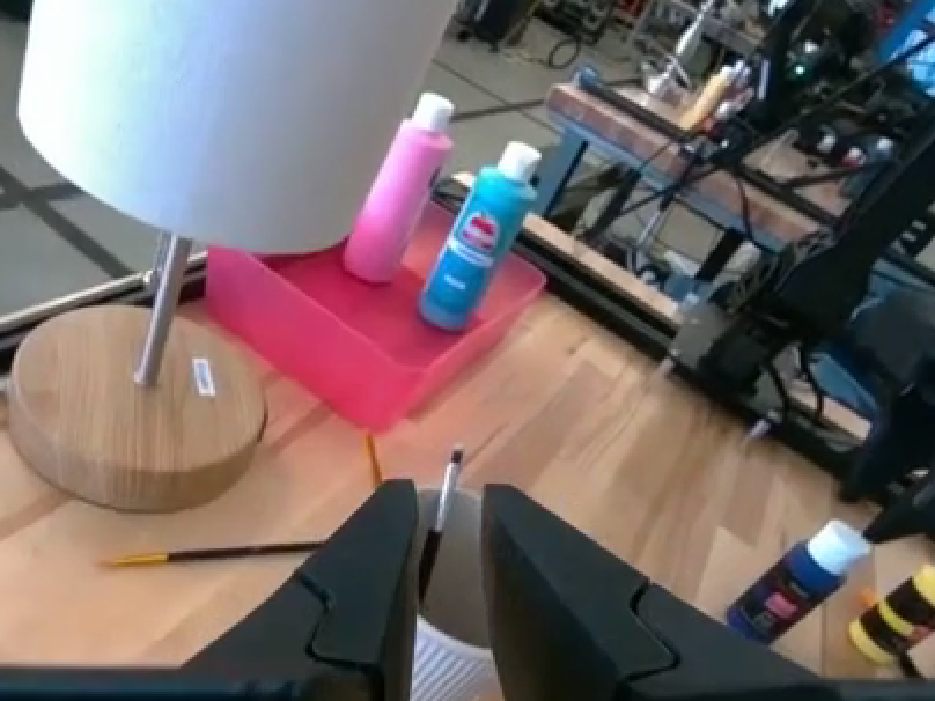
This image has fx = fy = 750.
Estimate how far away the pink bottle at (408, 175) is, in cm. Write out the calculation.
Physical span ≈ 16.6 cm
Edges: (362, 279), (443, 97)
Apparent span = √((443 - 362)² + (279 - 97)²) = 199 px
Distance from the camera = focal length · physical span / apparent span = 750 · 16.6 / 199 = 62.6 cm
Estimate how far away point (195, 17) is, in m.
0.24
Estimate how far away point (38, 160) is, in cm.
245.8
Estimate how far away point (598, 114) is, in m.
1.74
